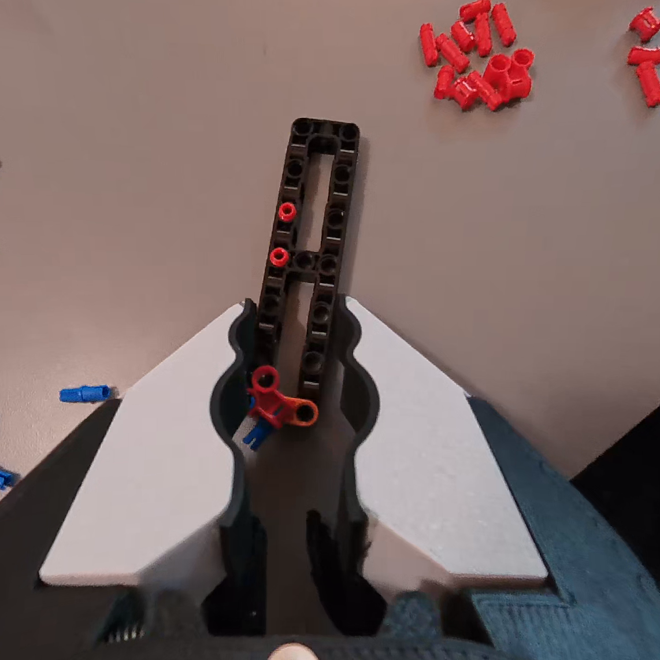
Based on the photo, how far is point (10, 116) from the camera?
6.79 inches

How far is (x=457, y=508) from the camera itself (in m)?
0.072

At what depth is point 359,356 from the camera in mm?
106

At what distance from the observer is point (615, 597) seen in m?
0.061

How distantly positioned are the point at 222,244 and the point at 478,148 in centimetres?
9.5

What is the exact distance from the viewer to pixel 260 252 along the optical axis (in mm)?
160

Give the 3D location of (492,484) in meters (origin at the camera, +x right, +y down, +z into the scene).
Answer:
(0.026, 0.025, 0.076)

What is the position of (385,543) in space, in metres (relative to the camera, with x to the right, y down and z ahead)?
(0.008, 0.031, 0.067)

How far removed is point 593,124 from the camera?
0.568ft

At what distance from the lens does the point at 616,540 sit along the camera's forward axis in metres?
0.069

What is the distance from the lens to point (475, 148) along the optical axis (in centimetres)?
17.1

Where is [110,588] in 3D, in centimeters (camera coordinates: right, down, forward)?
(-2.9, 3.5, 5.8)

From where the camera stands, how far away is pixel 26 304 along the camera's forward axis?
15.4 centimetres

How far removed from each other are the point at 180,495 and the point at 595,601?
0.059 metres
